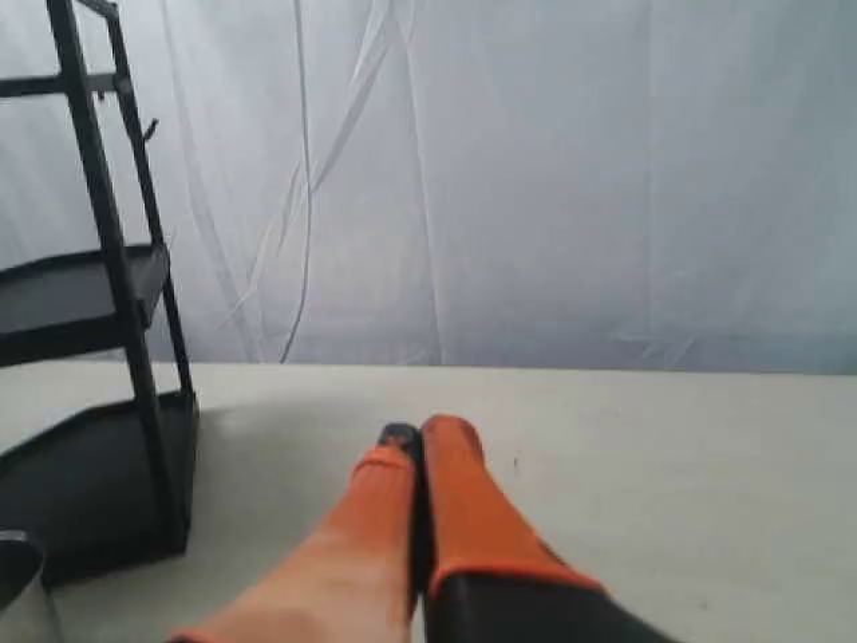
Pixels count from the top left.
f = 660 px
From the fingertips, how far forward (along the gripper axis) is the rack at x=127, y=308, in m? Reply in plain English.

Measured along the approach axis, the fingertips are short of the rack at x=127, y=308 by 0.297 m.

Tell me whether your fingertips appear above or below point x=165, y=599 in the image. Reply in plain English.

In the image, the fingertips are above point x=165, y=599.

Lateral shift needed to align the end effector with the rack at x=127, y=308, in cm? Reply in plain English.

Lining my fingers up with the rack at x=127, y=308 takes a sideways move of 18.8 cm left.

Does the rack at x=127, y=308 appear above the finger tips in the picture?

Yes.

